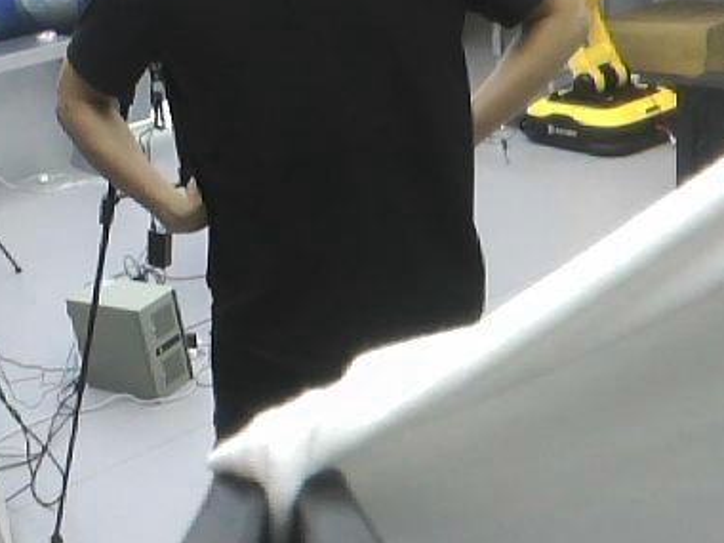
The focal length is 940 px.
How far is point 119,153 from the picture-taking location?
1.302m

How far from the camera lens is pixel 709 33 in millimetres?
4344

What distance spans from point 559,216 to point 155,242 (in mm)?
2119

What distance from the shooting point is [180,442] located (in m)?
2.747

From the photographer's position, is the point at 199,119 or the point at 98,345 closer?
the point at 199,119

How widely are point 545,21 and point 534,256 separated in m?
2.362

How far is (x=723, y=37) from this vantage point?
14.406 ft

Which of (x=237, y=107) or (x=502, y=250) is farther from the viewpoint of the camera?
(x=502, y=250)

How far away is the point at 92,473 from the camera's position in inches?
104.35

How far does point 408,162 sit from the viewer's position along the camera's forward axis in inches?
49.47

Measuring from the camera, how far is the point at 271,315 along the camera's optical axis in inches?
51.98

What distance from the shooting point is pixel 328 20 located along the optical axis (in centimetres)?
117.3

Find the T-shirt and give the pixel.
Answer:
(662, 486)

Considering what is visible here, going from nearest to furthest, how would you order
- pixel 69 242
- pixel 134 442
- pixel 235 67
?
pixel 235 67 < pixel 134 442 < pixel 69 242

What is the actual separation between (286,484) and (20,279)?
4138 mm

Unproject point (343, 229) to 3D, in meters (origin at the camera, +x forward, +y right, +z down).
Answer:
(1.262, -0.025, -0.056)

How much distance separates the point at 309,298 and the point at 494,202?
9.632 ft

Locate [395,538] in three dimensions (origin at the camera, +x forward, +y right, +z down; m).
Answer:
(0.122, 0.004, 0.035)
